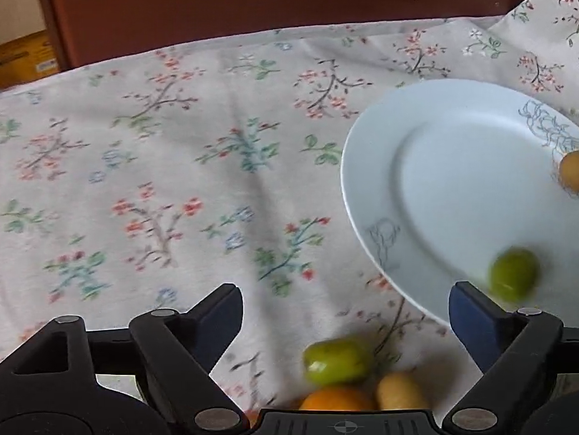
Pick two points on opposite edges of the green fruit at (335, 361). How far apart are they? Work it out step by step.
True size ~ 2.9 cm
Edges: (304, 366), (371, 356)
Size in pixels = sqrt((371 - 304)**2 + (366 - 356)**2) = 68 px
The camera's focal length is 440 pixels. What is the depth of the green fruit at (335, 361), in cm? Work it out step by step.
Distance = focal length * true size / size in pixels = 440 * 2.9 / 68 = 18.8 cm
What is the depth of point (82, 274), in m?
0.204
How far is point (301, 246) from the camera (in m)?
0.235
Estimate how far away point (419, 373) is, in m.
0.195
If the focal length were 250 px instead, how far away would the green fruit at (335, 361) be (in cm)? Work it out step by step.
Distance = focal length * true size / size in pixels = 250 * 2.9 / 68 = 10.7 cm
